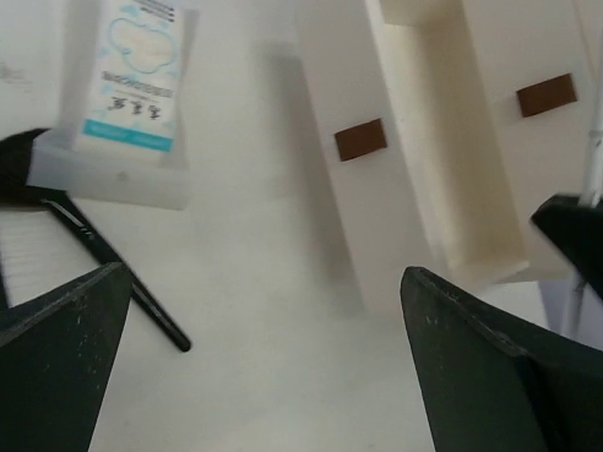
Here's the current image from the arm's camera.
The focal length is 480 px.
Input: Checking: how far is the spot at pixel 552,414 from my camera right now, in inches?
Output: Approximately 2.7 in.
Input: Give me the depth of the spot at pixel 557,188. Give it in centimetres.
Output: Approximately 34.0 cm.
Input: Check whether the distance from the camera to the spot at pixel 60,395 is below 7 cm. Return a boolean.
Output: False
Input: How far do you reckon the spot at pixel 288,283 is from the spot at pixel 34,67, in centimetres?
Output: Approximately 25.3 cm.
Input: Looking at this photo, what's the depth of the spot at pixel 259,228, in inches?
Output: Approximately 16.0 in.
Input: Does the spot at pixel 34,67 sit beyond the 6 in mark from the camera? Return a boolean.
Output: True
